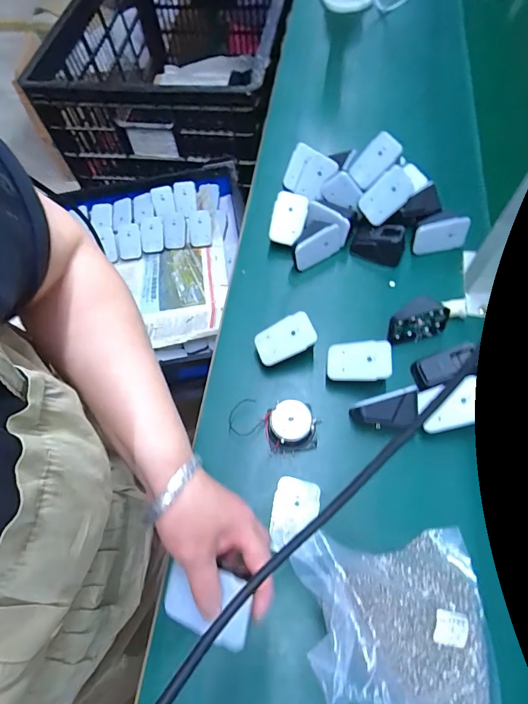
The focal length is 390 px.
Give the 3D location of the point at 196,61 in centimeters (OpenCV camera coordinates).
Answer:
(-20.7, -89.0, 120.6)

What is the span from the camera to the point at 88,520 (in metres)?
0.220

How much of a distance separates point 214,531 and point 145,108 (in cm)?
77.8

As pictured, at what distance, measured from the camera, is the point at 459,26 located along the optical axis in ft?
2.491

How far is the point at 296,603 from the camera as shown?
377 millimetres

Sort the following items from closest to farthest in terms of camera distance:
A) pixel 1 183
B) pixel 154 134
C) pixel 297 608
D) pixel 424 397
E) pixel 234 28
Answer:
pixel 1 183
pixel 297 608
pixel 424 397
pixel 154 134
pixel 234 28

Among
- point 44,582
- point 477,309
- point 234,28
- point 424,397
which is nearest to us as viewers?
point 44,582

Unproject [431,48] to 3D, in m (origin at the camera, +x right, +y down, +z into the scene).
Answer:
(0.344, -0.624, 0.807)

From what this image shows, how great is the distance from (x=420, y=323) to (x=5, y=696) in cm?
45.7

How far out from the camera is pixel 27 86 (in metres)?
0.741

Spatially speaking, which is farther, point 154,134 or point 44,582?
point 154,134

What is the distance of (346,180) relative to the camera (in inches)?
20.48

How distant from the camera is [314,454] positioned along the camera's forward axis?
16.89 inches

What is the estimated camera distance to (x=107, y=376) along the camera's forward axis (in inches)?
11.00

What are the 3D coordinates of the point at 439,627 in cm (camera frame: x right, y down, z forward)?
(12.9, 20.2, 28.8)

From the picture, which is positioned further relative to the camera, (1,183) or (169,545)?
(169,545)

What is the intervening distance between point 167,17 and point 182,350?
1.115 m

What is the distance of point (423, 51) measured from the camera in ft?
2.675

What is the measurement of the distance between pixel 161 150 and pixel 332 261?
518 millimetres

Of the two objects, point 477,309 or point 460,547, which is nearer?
point 460,547

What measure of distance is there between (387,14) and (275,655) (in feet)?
3.470

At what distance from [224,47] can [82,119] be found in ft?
2.005

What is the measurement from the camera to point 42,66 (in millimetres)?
1097
